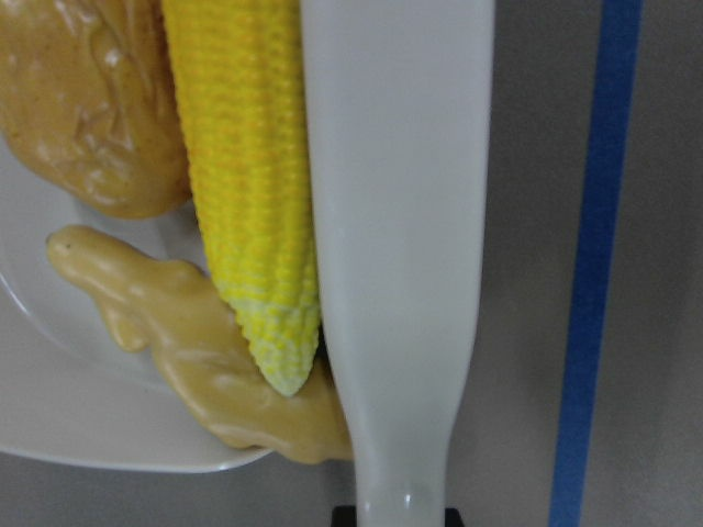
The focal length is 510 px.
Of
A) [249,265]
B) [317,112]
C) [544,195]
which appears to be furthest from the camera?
[544,195]

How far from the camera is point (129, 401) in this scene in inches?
7.85

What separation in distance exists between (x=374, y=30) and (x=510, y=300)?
0.10 metres

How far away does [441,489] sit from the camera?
0.12 metres

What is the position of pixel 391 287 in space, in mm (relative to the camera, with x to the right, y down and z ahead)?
(8, 5, 104)

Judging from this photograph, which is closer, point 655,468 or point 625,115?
point 625,115

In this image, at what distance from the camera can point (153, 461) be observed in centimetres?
17.5

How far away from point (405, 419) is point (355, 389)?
0.01m

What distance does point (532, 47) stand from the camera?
0.14 m

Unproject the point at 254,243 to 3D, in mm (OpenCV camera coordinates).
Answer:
(-24, -5, 123)

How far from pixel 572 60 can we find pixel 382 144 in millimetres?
81

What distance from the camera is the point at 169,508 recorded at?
0.768 ft

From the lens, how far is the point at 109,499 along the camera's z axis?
0.24m

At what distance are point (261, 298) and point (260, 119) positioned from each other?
0.04 metres

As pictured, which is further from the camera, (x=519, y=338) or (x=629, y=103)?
(x=519, y=338)

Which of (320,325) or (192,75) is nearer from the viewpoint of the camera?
(192,75)

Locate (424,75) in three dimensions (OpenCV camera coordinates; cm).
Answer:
(1.3, -3.4, 9.3)

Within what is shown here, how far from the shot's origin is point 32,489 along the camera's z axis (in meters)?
0.26

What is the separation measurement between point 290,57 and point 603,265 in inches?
4.33

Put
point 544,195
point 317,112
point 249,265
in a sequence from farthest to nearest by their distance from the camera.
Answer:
1. point 544,195
2. point 249,265
3. point 317,112

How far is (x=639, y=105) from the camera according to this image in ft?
0.46

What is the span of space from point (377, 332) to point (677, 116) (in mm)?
105

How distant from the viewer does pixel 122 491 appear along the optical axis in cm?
24.0
